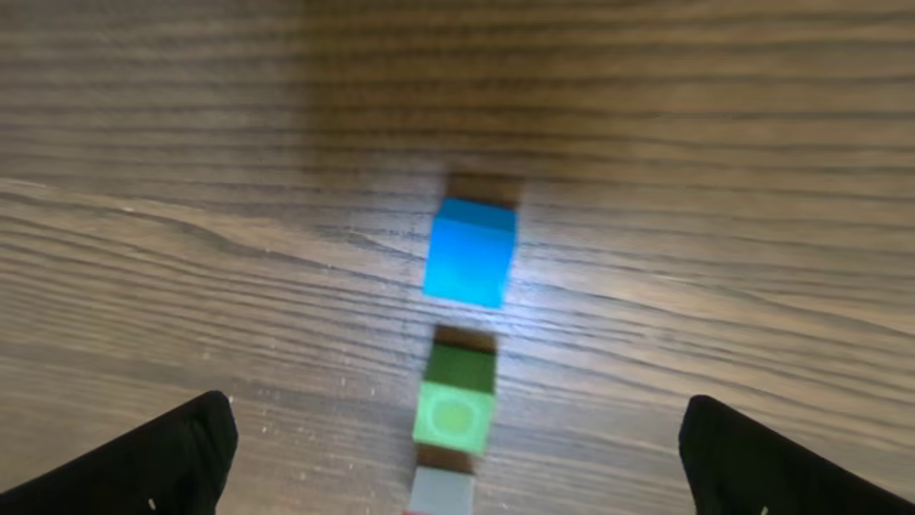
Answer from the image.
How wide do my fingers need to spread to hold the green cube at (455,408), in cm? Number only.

2.5

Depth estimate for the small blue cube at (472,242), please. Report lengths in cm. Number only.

14.5

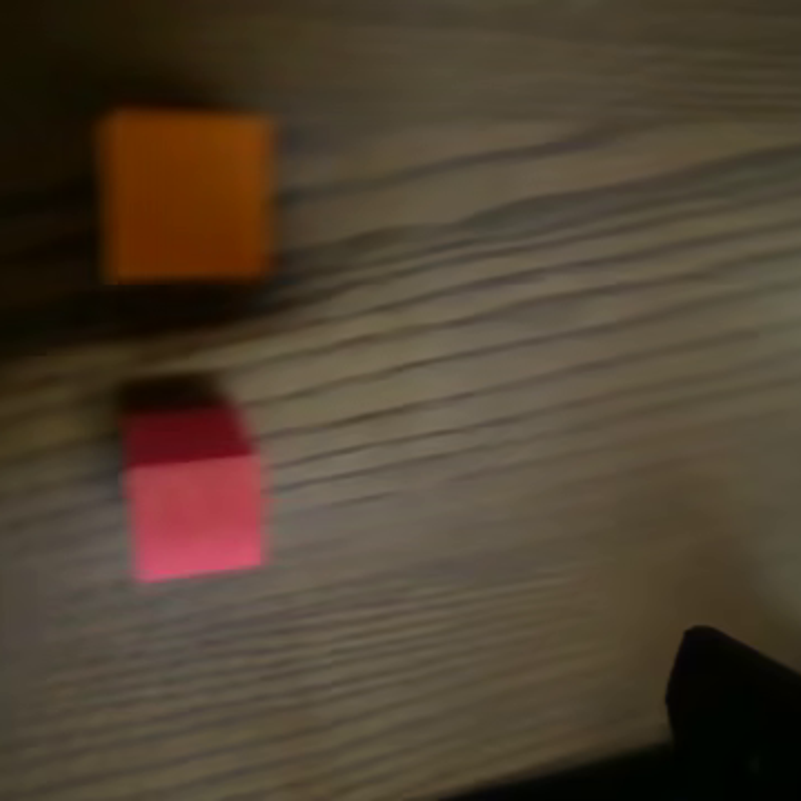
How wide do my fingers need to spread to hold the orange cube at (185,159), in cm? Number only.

2.7

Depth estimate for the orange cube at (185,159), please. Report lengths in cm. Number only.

11.6

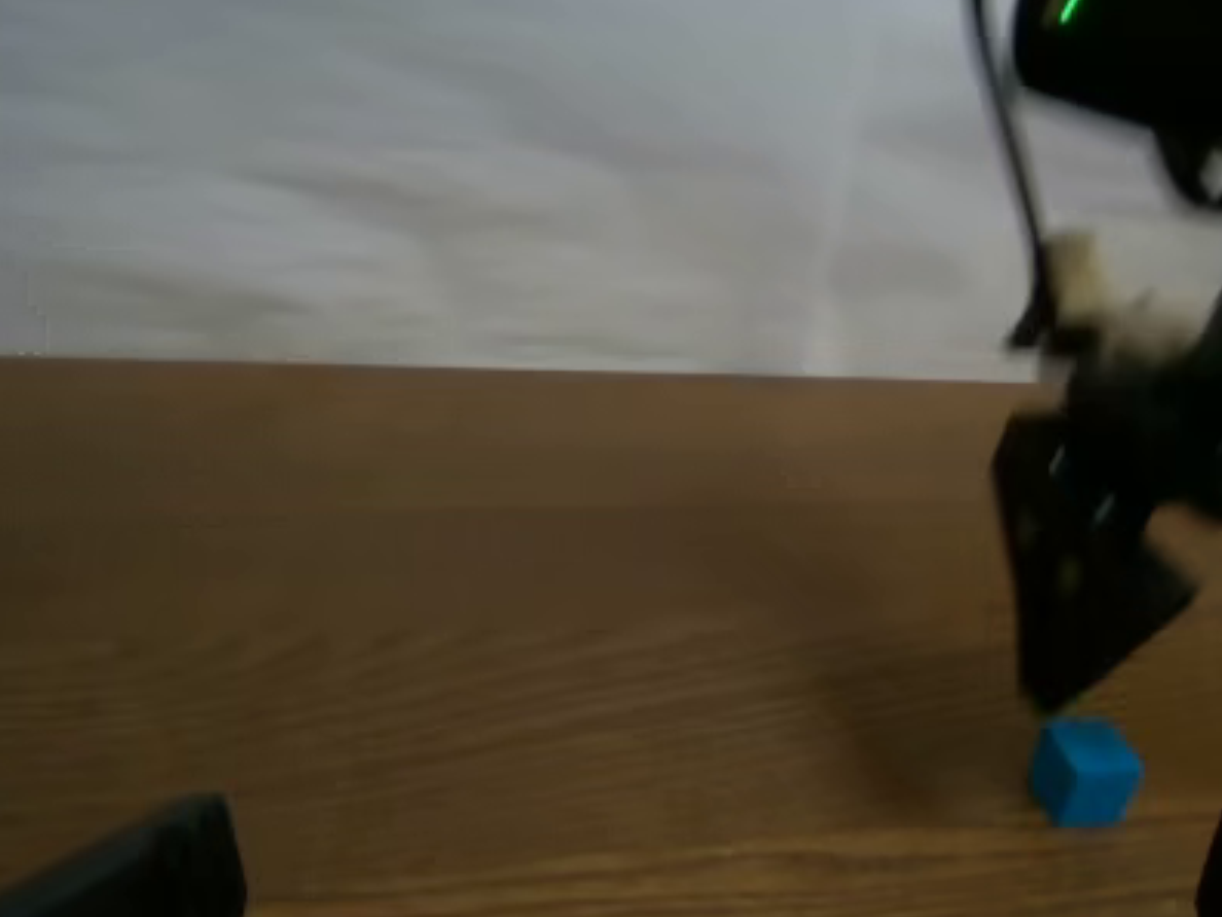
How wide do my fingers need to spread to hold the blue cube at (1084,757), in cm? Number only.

3.6

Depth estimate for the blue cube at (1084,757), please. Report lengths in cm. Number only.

34.8

